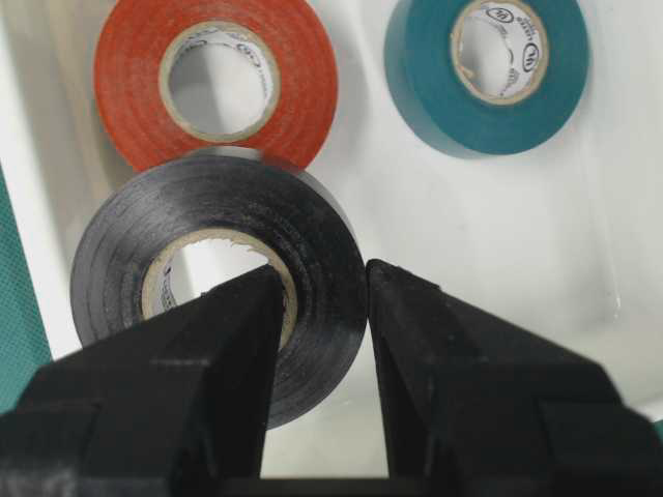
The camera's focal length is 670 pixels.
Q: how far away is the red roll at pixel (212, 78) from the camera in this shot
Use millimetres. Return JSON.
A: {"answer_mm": 224}
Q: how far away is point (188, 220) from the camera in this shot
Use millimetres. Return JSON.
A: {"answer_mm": 154}
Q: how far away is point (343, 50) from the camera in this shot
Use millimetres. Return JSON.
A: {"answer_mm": 235}
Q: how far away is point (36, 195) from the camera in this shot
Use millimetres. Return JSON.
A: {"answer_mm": 175}
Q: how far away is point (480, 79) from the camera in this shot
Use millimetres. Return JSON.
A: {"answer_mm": 247}
